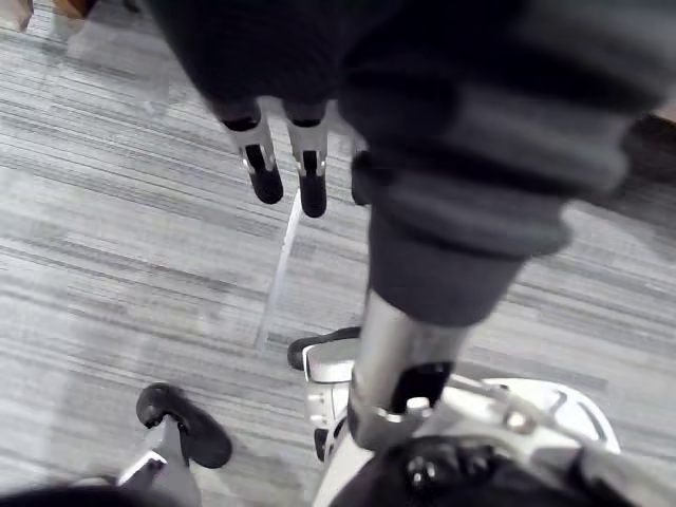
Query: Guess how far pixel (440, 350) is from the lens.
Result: Depth: 3.1 inches.
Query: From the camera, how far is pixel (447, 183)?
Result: Somewhere near 2.0 inches.
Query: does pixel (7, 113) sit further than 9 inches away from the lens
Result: Yes
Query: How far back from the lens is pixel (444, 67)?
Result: It's roughly 1.6 inches from the lens.
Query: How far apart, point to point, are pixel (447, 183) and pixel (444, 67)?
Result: Estimated: 0.6 inches.
